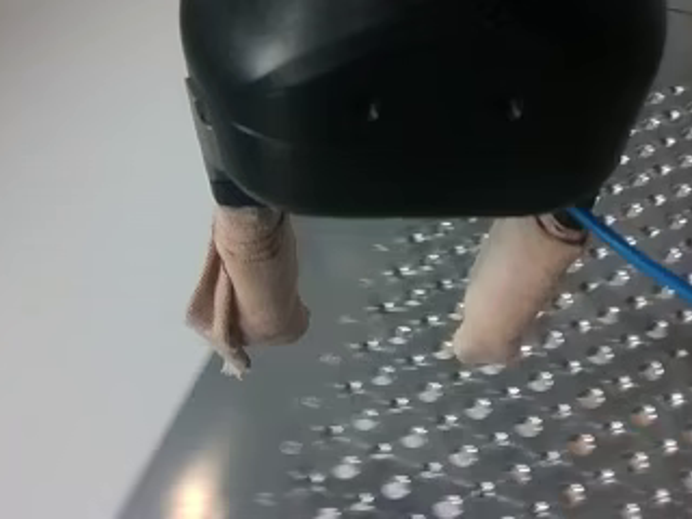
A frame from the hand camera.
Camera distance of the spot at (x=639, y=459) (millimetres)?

239 mm.

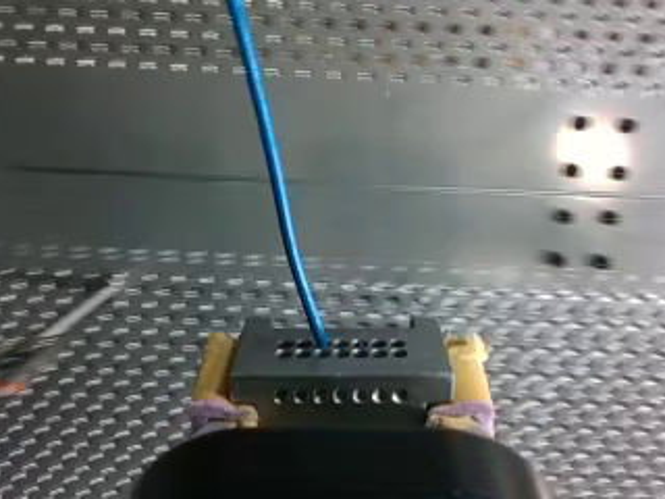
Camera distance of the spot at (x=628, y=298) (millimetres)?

426 mm.

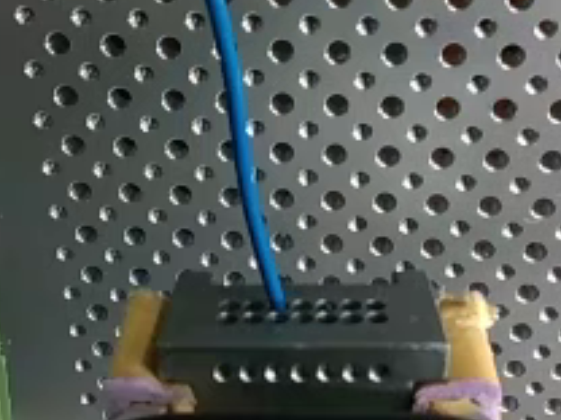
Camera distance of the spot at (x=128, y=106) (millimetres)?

310 mm.

